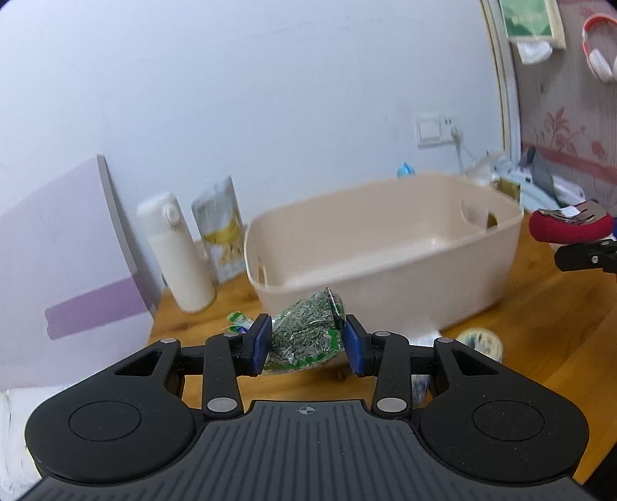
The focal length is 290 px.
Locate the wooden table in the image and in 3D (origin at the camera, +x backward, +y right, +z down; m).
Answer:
(548, 308), at (-0.260, 0.301, 0.070)

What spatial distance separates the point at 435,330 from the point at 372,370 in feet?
0.70

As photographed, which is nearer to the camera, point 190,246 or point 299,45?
point 190,246

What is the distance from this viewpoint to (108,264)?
554mm

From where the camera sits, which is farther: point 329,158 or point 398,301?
point 329,158

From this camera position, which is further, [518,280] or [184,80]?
[184,80]

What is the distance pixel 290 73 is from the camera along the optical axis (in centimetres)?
57.5

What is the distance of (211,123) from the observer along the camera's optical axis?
22.92 inches

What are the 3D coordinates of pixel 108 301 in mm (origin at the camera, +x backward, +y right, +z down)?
(-573, -484, 119)

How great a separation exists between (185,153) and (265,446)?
66.6 cm

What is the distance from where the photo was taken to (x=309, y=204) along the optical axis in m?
0.40

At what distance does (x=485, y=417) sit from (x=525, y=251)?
0.45 metres

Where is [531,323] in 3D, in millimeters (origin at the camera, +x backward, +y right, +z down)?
(-253, 263, 83)

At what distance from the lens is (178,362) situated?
0.289 feet

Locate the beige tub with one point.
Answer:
(386,247)

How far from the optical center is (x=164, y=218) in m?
0.35

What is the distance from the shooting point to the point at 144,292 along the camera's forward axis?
616 millimetres

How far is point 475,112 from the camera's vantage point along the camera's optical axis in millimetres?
723

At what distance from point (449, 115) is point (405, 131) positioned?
17.2 centimetres
